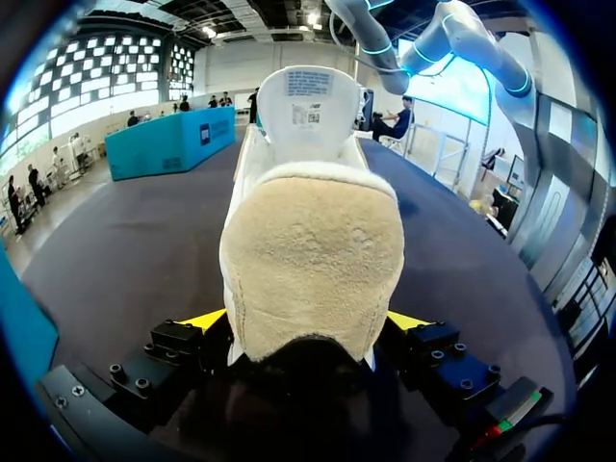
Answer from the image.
Operator: Relative to the spot at pixel (472, 280), how far back does the spot at pixel (185, 93) sit? Report lengths in inches.
Robot: 163.1 inches
Operator: Camera distance of the spot at pixel (327, 108)? Report lengths in inches.
Robot: 4.7 inches
Operator: Tell me how far into the scene the spot at pixel (346, 259) sits, measured from the camera. Report lengths in inches.
Robot: 2.0 inches
Operator: I need to know: is the spot at pixel (370, 167) nearer the camera than the spot at pixel (342, 89) is? Answer yes or no.
Robot: no
Operator: depth of the spot at pixel (455, 226)
Report lengths in inches.
Robot: 10.7 inches
Operator: Find the real distance, not the image one, between the spot at pixel (327, 108) and the spot at pixel (185, 93). Report lengths in inches.
Robot: 279.7 inches
